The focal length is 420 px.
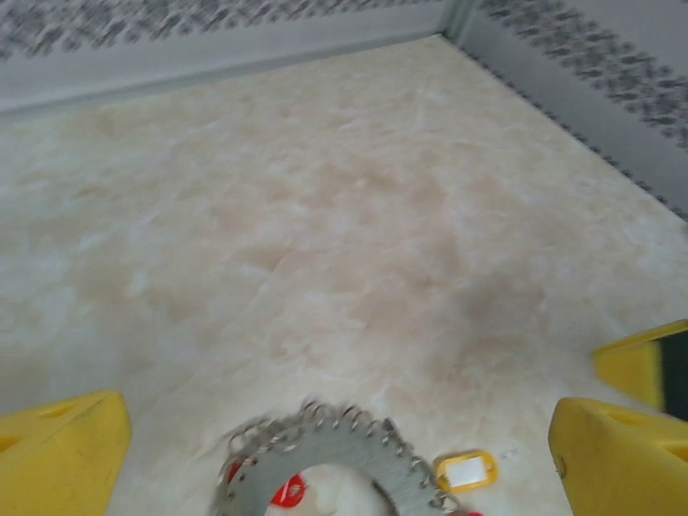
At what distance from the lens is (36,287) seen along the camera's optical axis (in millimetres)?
308

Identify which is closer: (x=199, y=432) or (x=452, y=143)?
(x=199, y=432)

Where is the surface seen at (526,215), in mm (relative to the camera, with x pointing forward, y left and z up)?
(477, -215, 52)

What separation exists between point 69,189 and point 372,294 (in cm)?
27.9

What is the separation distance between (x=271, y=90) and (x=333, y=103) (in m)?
0.077

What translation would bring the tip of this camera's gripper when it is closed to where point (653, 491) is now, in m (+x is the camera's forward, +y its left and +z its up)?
(-0.028, -0.049, -0.002)

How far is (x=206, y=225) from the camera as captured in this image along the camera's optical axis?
374mm

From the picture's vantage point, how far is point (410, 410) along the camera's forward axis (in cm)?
31.5

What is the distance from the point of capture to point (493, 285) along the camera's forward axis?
40.5cm

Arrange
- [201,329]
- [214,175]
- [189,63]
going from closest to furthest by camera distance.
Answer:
[201,329] → [214,175] → [189,63]

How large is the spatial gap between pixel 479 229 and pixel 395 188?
0.100 meters

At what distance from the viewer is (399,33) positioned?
686 millimetres

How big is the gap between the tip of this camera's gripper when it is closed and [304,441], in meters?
0.209

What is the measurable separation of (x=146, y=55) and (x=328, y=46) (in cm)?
26.2

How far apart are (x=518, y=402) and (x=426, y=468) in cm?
10.6

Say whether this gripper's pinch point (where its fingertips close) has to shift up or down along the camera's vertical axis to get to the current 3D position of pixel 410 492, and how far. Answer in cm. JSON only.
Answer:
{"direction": "down", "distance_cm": 11.2}

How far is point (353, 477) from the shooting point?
0.280m

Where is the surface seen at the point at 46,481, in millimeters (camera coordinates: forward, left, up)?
(70, 48, -37)

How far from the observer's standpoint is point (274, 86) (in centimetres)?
51.8

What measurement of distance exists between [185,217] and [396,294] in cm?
19.8

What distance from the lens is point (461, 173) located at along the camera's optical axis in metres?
0.496

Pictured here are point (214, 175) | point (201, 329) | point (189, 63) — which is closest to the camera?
point (201, 329)

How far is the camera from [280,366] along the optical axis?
1.029 ft

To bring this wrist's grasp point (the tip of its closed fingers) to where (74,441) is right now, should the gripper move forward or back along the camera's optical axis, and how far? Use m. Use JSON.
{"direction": "back", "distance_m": 0.017}

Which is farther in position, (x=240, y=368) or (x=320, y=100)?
(x=320, y=100)

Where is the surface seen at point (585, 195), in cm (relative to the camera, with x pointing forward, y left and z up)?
(52.5, -31.1, 8.3)

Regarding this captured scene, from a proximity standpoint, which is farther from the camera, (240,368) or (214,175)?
(214,175)
